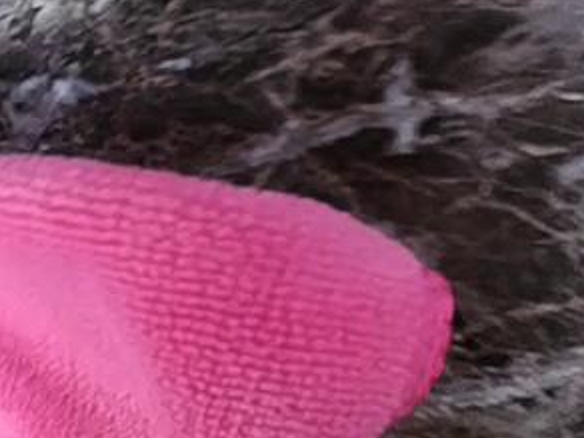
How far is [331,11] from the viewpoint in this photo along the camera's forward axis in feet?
0.308

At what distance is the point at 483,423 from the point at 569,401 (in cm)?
1.5

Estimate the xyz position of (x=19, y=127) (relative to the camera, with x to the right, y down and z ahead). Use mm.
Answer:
(-45, -14, 106)

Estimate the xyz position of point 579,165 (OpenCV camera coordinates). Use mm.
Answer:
(42, -7, 95)

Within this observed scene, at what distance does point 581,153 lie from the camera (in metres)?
0.094

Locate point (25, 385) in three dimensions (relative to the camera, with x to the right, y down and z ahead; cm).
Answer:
(-4.5, 3.0, 11.0)

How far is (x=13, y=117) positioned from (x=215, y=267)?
4.5 cm

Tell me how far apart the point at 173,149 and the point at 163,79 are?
0.011 m

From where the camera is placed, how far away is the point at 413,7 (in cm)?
9.2

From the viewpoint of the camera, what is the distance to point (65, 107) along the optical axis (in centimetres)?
10.4

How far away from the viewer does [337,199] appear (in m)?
0.101

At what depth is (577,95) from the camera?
0.302ft

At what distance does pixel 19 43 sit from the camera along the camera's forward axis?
0.334ft

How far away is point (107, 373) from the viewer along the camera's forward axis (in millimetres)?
103

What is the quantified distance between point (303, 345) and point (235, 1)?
1.94 inches

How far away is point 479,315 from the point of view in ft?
0.339

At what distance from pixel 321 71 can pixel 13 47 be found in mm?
50

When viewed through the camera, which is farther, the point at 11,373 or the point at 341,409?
the point at 11,373

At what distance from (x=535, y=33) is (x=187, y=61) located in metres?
0.051
